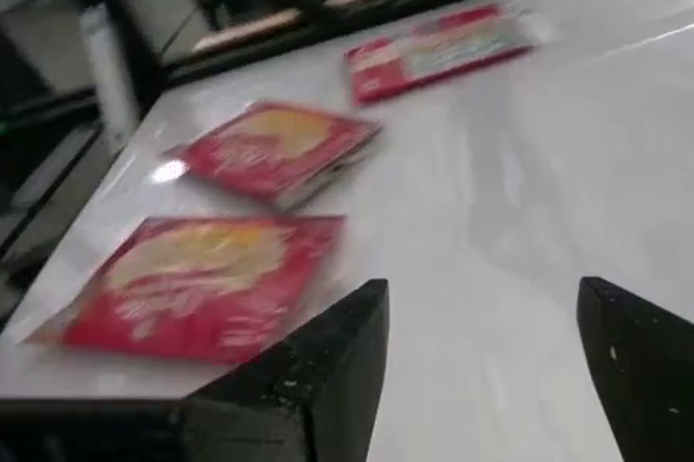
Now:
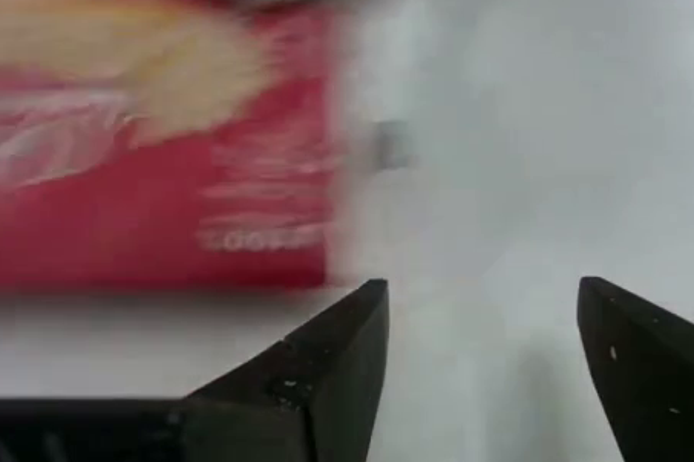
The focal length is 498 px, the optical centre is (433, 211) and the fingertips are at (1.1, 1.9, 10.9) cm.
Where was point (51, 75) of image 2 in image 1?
[200, 269]
